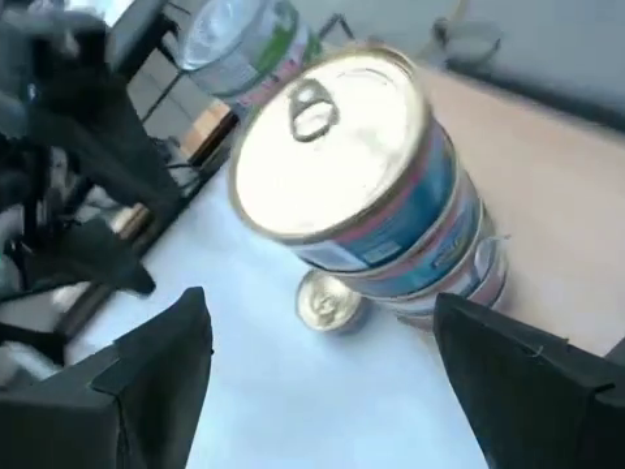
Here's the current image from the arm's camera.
- Give the depth of pixel (x=194, y=47) relative to the camera.
- about 28.8 cm
- Give the depth of pixel (x=35, y=63) relative to the camera.
- about 18.1 cm
- Give the depth of pixel (x=169, y=98) relative to the camera.
- about 100.3 cm
- Give the depth of pixel (x=505, y=192) relative to the camera.
- about 32.6 cm
